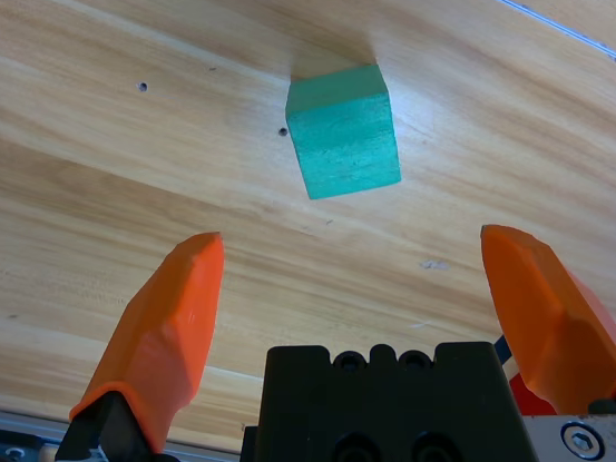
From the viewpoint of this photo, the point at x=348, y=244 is 255 millimeters away.
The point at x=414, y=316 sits 290 millimeters from the camera.
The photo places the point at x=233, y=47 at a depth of 191 millimeters.
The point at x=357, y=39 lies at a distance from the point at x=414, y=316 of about 181 millimeters.
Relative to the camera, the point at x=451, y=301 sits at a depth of 281 millimeters.
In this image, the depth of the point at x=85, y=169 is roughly 229 millimeters.
